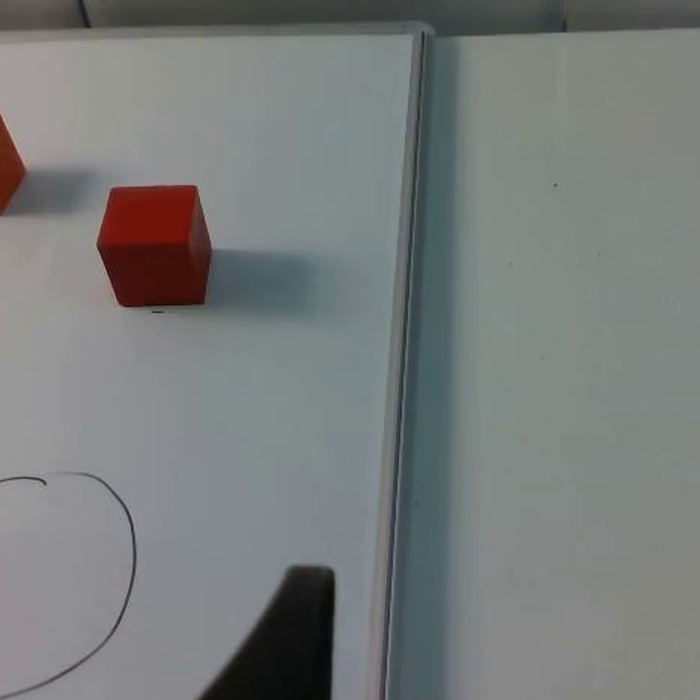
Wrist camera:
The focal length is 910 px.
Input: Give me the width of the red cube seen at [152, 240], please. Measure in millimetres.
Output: From the image, the width of the red cube seen at [152, 240] is estimated at 67 mm.
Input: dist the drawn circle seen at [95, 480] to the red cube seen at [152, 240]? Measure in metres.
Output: The drawn circle seen at [95, 480] and the red cube seen at [152, 240] sit about 0.135 m from each other.
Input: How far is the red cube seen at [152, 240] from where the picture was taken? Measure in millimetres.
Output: The distance between the lens and the red cube seen at [152, 240] is 504 mm.
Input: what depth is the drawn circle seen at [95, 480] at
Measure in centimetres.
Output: In camera coordinates, the drawn circle seen at [95, 480] has a depth of 46.6 cm.
